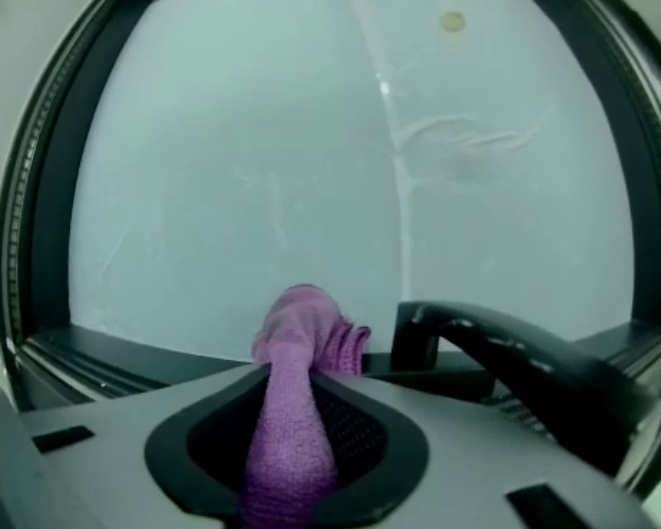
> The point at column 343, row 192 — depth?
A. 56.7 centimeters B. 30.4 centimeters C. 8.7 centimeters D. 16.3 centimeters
D
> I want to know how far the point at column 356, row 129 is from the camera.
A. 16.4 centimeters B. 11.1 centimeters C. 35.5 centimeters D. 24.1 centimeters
A
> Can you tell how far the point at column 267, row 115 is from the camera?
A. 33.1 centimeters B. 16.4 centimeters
B
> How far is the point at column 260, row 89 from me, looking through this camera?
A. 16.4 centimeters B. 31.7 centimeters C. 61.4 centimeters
A
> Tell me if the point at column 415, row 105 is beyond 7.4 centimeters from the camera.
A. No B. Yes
B
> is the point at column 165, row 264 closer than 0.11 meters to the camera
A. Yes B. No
B
